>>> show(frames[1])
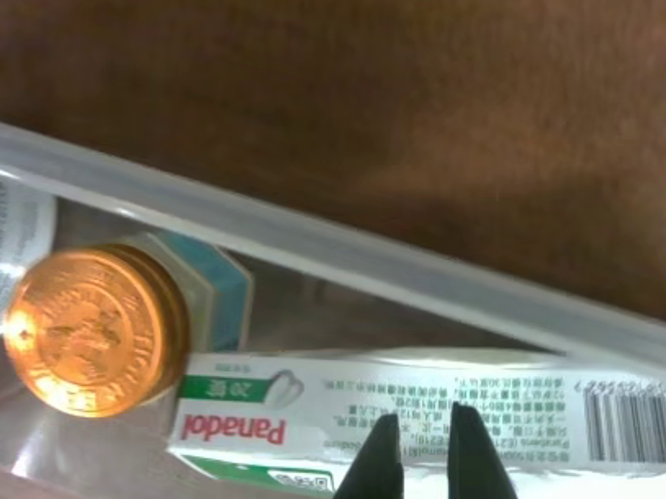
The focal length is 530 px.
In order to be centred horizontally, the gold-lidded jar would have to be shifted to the right.
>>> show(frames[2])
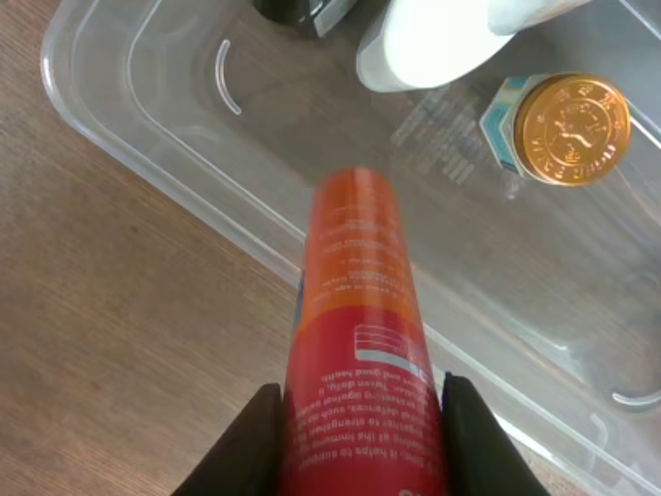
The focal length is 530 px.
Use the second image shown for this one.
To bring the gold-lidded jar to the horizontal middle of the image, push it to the left.
